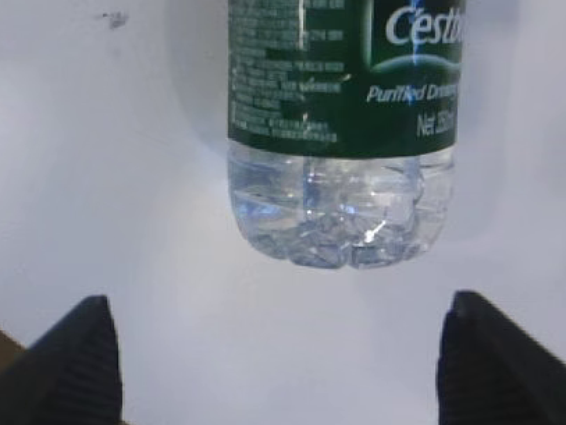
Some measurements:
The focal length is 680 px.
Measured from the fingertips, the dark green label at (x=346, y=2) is 7.0 centimeters away.
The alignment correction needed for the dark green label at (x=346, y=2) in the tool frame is 1.7 centimeters right and 4.5 centimeters up.
